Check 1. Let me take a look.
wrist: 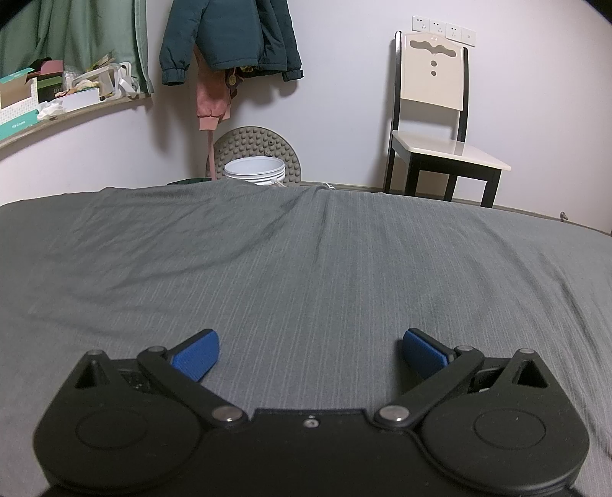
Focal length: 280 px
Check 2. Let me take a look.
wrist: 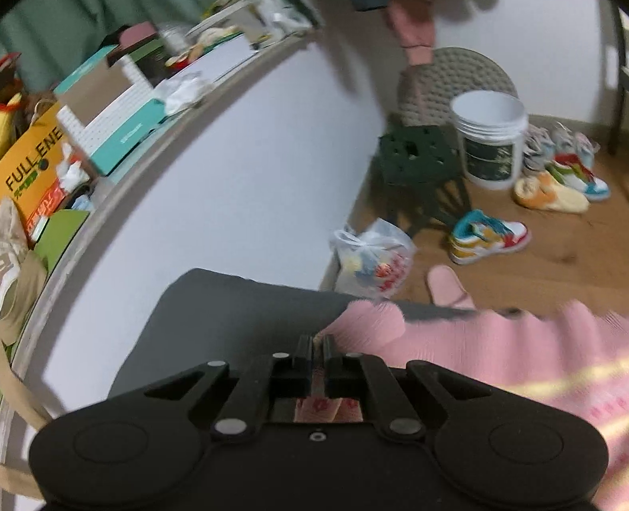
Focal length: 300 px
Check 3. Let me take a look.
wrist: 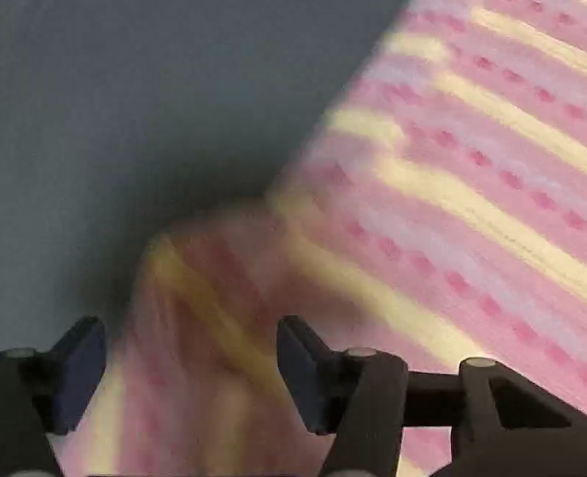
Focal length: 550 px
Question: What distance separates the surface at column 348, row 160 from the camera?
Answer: Close to 8.0 inches.

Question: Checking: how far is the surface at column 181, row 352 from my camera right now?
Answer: That's 7.3 inches.

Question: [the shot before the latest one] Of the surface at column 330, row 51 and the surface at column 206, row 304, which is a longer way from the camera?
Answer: That's the surface at column 330, row 51.

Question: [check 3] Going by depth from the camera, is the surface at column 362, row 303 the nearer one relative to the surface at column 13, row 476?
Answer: No

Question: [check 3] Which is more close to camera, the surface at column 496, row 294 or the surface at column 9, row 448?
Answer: Looks like the surface at column 9, row 448.

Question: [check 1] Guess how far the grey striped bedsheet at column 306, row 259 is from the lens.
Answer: Roughly 7.9 inches.

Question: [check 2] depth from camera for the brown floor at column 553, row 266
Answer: The brown floor at column 553, row 266 sits about 22.8 inches away.

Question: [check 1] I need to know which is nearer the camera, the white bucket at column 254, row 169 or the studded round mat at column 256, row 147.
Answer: The white bucket, it seems.

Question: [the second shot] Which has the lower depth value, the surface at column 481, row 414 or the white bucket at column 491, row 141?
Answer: The surface at column 481, row 414 is closer to the camera.

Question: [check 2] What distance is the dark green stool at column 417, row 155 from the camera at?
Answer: That's 29.4 inches.

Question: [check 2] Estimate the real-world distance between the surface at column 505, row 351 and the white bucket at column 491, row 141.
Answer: Best guess: 28.9 inches.

